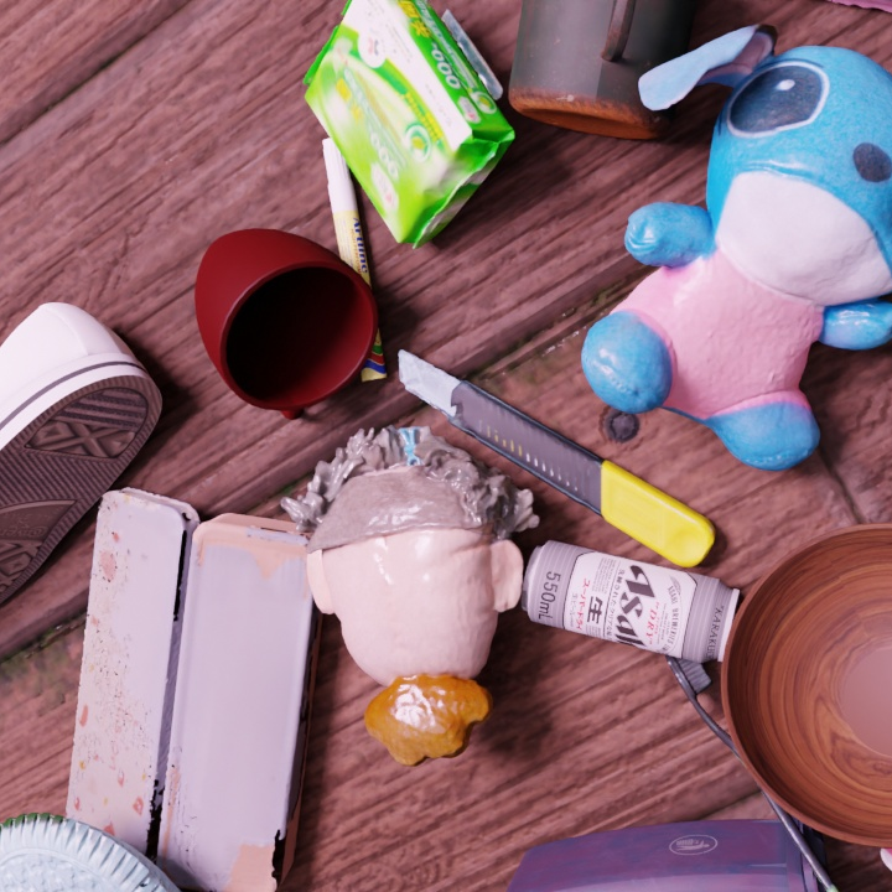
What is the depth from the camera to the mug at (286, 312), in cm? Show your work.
Edges: (286, 231), (286, 417)
Physical size across the view ≈ 10.0 cm
Apparent size = 417 − 231 = 186 px
Focal length ≈ 1140 px
Depth = focal length × physical size / apparent size = 1140 × 10.0 / 186 = 61.3 cm
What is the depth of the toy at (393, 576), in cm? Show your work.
Edges: (408, 427), (408, 765)
Physical size across the view ≈ 17.4 cm
Apparent size = 765 − 427 = 338 px
Depth = focal length × physical size / apparent size = 1140 × 17.4 / 338 = 58.7 cm
